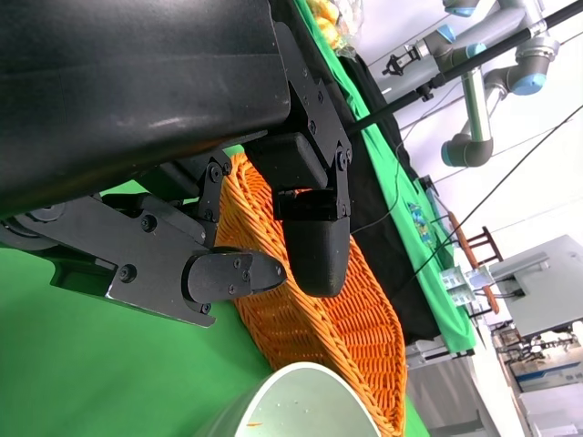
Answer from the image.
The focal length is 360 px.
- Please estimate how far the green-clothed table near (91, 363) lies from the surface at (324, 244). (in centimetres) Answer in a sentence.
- In the real scene, the green-clothed table near (91, 363) and the surface at (324, 244) are separated by 16.9 centimetres, point to point.
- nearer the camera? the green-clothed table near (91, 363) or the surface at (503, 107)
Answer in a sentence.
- Of the surface at (503, 107) and the green-clothed table near (91, 363), the one nearer the lens is the green-clothed table near (91, 363).
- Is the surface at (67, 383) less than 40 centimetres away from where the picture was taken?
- Yes
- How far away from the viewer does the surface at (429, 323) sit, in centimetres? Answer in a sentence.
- Measured from the camera, the surface at (429, 323) is 96.7 centimetres away.
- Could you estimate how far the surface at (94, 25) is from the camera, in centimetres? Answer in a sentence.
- The surface at (94, 25) lies at roughly 5.4 centimetres from the camera.
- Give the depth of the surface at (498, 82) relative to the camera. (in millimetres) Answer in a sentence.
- The surface at (498, 82) appears at a camera distance of 1517 millimetres.
